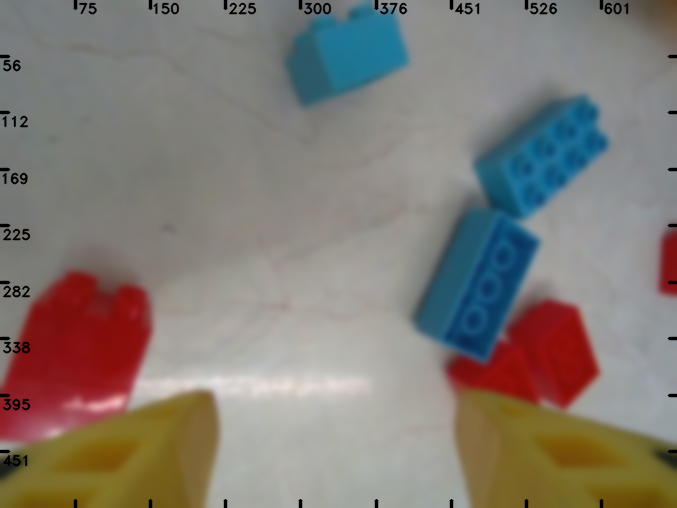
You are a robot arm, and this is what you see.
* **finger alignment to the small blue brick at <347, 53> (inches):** right by 0.2 / up by 2.8
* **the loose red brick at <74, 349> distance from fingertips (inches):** 3.0
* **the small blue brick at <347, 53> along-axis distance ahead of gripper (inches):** 3.2
